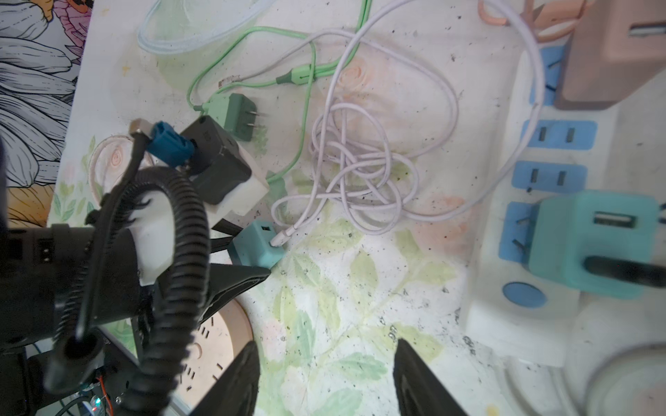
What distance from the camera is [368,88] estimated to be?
0.700 ft

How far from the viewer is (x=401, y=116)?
0.657 ft

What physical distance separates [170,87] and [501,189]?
15.89 inches

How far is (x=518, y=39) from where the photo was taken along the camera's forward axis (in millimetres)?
171

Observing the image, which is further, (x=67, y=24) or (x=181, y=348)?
(x=67, y=24)

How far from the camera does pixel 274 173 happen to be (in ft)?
0.815

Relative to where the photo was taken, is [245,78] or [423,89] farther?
[245,78]

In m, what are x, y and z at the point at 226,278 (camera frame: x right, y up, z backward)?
(-0.073, -0.040, -0.170)

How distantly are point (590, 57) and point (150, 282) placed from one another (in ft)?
0.834

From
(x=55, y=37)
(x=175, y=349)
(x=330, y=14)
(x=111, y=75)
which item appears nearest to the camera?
(x=175, y=349)

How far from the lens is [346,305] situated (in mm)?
211

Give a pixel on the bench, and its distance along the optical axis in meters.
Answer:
(360, 288), 0.207 meters

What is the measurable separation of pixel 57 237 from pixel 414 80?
0.258 m

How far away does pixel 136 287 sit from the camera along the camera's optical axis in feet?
0.457

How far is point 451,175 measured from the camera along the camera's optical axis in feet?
0.602

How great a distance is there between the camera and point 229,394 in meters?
0.066

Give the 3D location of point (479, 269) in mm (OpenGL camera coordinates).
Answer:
(99, -30, -150)

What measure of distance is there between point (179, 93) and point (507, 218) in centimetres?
39.0
